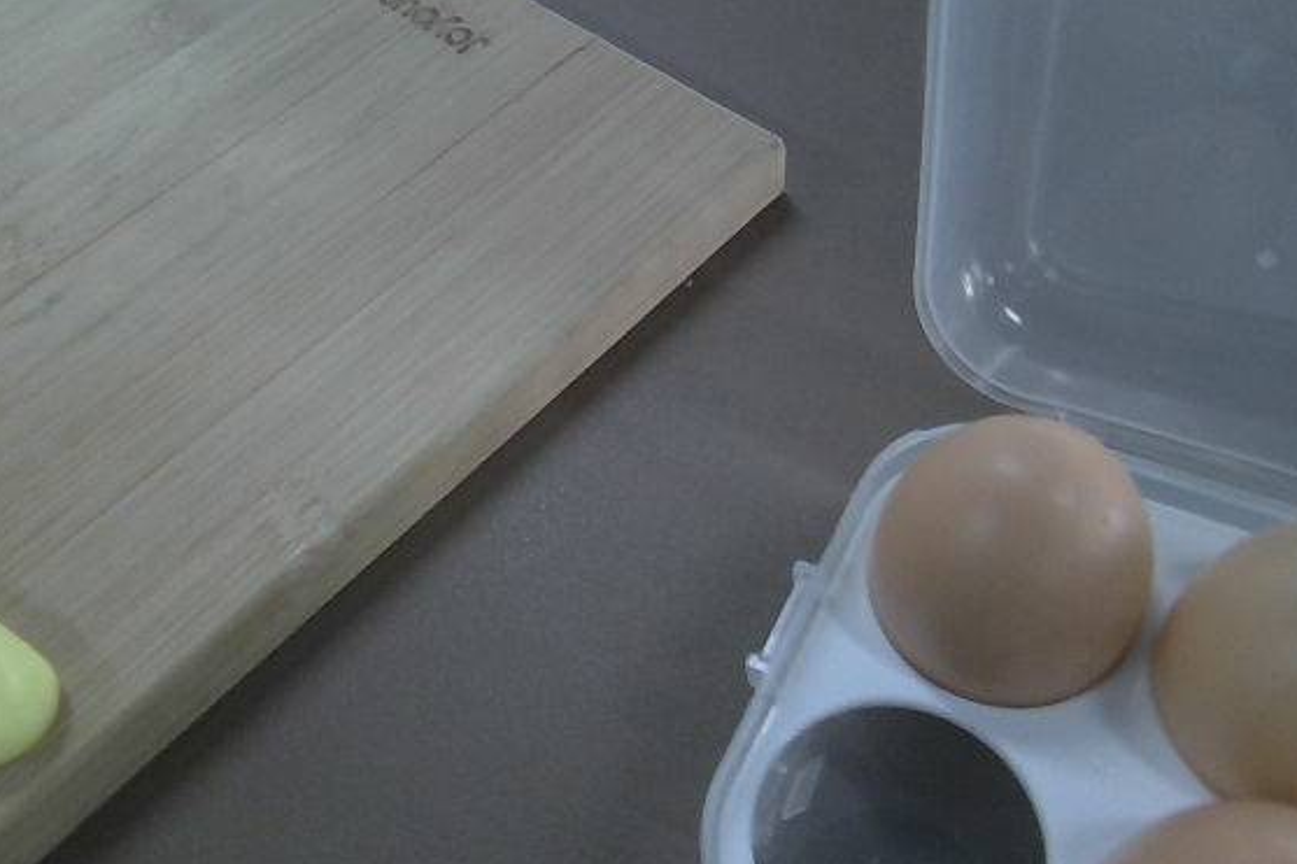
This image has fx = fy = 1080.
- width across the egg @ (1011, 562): 4.2 cm
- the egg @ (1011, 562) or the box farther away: the box
